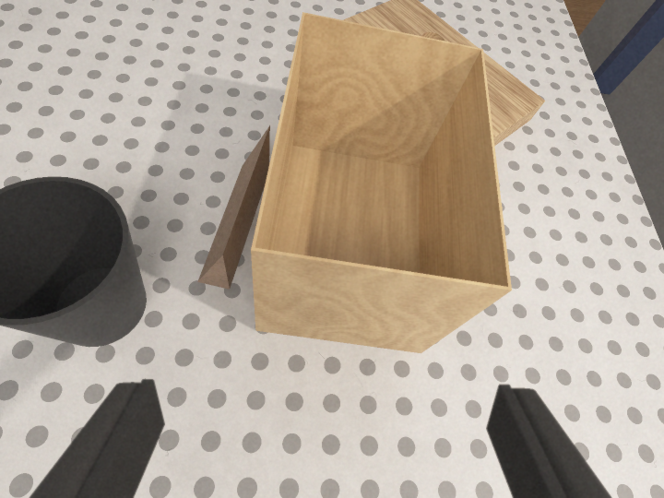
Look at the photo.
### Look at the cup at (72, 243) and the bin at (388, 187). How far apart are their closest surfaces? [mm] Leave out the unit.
67

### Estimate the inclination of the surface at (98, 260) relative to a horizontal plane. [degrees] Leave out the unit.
82

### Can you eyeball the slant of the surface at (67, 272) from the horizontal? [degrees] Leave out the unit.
82

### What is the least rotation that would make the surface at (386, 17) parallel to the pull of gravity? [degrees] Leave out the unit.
90

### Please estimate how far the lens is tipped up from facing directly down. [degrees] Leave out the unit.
29

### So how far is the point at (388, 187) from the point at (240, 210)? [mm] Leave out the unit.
152

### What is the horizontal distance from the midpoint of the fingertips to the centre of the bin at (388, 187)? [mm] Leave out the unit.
164

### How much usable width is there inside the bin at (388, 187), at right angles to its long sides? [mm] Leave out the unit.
121

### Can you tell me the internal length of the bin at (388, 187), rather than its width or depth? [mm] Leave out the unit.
175

